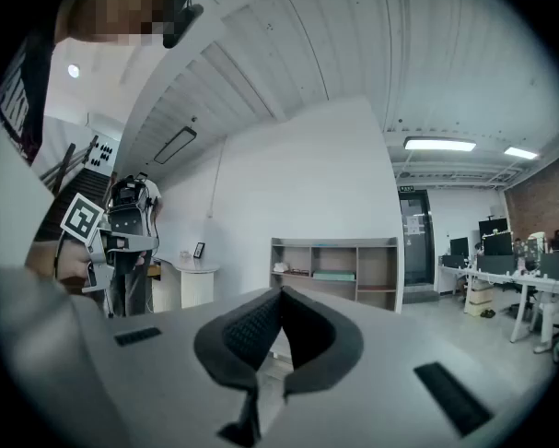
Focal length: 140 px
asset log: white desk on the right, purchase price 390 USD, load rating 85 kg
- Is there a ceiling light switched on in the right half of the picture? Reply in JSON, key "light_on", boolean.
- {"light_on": true}
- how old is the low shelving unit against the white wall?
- The photo can't show how old the shelving unit is.
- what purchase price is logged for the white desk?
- The white desk's logged purchase price is 390 USD.
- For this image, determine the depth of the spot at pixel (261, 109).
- 1.41 m
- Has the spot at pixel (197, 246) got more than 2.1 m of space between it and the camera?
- no
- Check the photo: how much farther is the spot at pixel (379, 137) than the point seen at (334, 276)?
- 0.12 m
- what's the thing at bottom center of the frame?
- a black two-fingered gripper
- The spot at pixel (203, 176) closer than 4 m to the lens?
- yes
